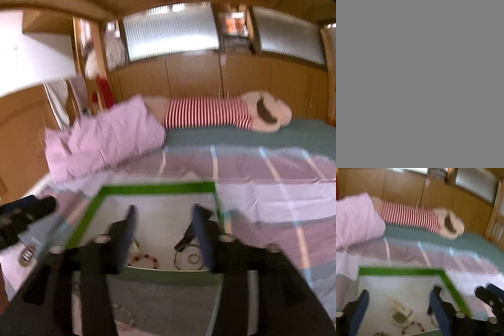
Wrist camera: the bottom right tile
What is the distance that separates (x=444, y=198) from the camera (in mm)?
1176

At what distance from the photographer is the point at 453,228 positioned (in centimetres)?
98.6

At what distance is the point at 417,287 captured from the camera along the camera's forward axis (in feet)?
1.254

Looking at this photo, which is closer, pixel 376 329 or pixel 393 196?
pixel 376 329

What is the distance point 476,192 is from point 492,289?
4.947 feet

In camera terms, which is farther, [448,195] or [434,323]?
[448,195]

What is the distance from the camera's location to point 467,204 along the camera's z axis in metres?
1.275

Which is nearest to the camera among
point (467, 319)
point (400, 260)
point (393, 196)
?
point (467, 319)

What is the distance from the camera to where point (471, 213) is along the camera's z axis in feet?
4.429

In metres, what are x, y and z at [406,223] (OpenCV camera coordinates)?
(-0.101, -0.228, 0.938)

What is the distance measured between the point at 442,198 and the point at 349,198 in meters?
0.934

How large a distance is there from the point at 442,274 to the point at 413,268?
0.109 meters

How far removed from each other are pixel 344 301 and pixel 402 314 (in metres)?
0.167

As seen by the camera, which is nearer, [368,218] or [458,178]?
[368,218]

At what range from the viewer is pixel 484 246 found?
3.796ft

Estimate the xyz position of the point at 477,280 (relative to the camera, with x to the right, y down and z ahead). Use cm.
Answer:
(29.2, 13.4, 53.7)

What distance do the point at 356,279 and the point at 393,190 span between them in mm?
951

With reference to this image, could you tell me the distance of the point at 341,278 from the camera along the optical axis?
319 millimetres

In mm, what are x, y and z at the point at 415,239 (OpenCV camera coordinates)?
(-31, -80, 758)

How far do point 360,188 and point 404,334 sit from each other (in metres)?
1.153

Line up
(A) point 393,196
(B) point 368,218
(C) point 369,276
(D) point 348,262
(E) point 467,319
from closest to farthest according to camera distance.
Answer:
(E) point 467,319
(C) point 369,276
(D) point 348,262
(B) point 368,218
(A) point 393,196

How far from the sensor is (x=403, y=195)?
1057mm

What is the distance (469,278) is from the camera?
531mm
